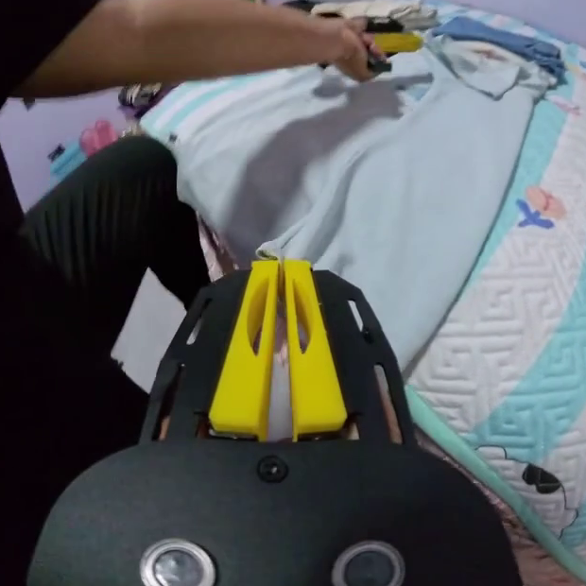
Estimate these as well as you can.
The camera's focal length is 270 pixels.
The range from the camera to point (475, 203) is 9 in.
The real-world distance between point (377, 130) and point (476, 339) is approximately 11 in.
The distance from the camera to point (150, 226) is 16 in.
In the depth comparison of point (437, 115) and point (476, 339), the closer one is point (476, 339).
Measured from the camera, the farther of point (56, 129) and point (377, 130) is point (56, 129).
A string stretched from point (475, 203) to point (437, 115) would measure 7 in.
Point (143, 145) appears at a camera distance of 15 in.
